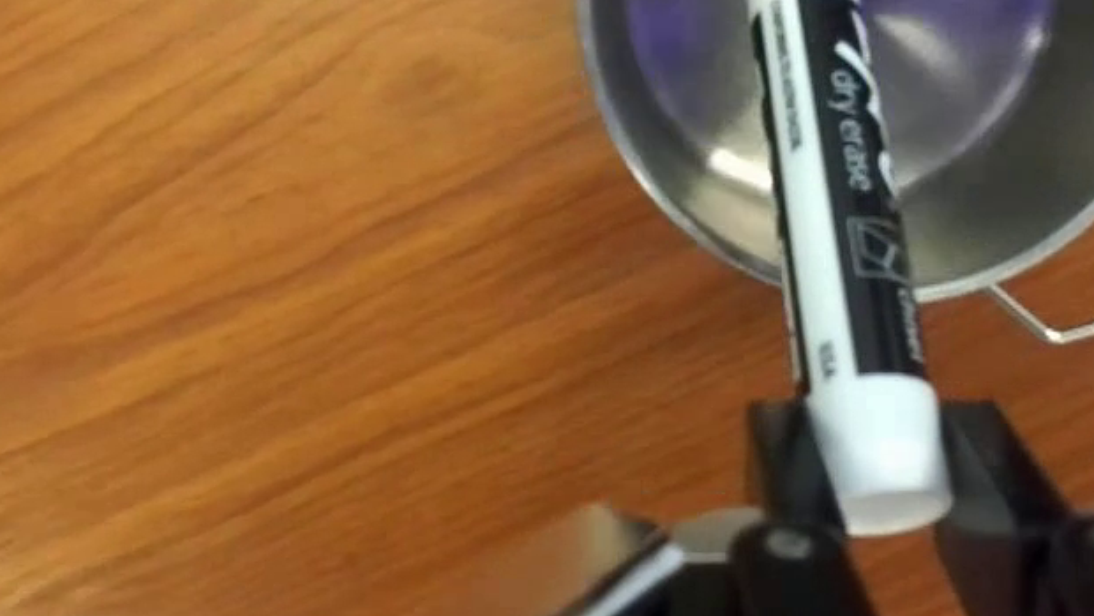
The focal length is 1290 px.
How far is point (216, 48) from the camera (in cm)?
26.8
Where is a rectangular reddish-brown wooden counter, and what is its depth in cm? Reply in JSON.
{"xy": [246, 235], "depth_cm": 27.9}
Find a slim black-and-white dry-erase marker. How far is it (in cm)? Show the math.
Pixel: (837, 180)
Edge pixels: (774, 185), (888, 163)
Apparent size = √((888 - 774)² + (185 - 163)²) = 116 px
Physical size ≈ 1.6 cm
Depth = focal length × physical size / apparent size = 1290 × 1.6 / 116 = 17.8 cm
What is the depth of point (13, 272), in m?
0.281
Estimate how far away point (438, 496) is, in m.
0.296
